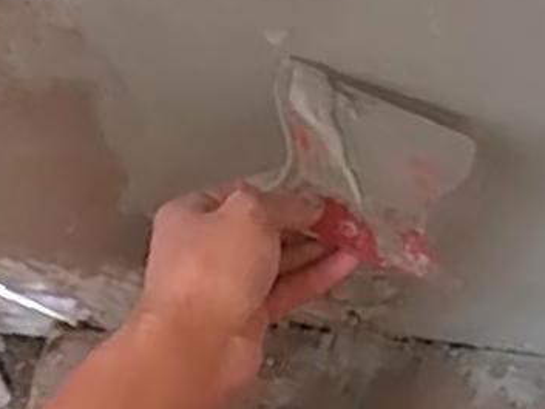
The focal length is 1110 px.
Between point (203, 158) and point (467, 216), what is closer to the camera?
point (203, 158)

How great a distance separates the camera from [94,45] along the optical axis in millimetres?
690

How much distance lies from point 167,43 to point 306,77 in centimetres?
9.0

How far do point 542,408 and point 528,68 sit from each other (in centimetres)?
91.1

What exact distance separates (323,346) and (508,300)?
0.812 ft

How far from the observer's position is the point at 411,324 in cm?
143.1

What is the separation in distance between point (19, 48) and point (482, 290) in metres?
0.868

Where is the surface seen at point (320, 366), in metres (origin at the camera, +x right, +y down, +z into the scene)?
(0.062, 0.209, 1.440)

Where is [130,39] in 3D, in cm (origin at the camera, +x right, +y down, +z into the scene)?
(-8.5, -9.9, 67.1)

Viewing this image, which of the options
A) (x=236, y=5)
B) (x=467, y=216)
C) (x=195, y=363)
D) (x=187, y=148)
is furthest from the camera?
(x=467, y=216)

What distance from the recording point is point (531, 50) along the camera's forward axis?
579mm

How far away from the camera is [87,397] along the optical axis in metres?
0.467

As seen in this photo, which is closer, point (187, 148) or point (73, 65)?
point (73, 65)

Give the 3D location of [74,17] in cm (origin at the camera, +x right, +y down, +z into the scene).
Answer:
(-11.4, -10.8, 65.2)

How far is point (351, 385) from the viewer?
1427 mm

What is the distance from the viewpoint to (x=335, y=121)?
2.071 feet

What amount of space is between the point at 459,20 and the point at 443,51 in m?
0.039

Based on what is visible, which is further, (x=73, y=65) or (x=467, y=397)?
(x=467, y=397)

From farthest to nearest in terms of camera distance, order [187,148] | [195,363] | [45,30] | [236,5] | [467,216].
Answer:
1. [467,216]
2. [187,148]
3. [45,30]
4. [236,5]
5. [195,363]

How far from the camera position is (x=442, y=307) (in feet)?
4.691

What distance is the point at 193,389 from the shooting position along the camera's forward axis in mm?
483

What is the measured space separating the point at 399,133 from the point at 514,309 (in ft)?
2.767

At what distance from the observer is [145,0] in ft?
1.992
